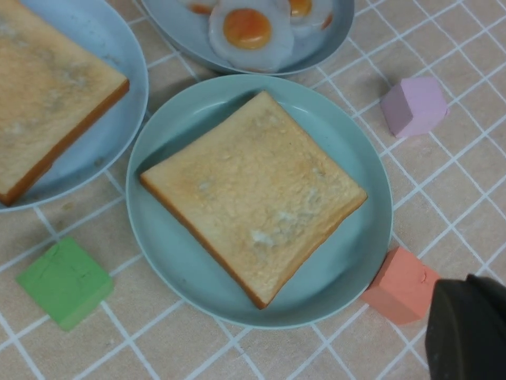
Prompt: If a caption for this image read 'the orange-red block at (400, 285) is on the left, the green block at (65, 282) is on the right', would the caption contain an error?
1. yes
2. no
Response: 1

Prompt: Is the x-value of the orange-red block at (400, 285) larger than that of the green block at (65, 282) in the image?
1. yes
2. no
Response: 1

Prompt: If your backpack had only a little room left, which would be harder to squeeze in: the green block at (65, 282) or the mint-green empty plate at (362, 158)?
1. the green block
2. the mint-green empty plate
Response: 2

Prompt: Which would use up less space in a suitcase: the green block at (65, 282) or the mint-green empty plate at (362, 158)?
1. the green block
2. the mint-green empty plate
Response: 1

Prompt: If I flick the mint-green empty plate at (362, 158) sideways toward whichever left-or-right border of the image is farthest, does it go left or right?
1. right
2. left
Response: 2

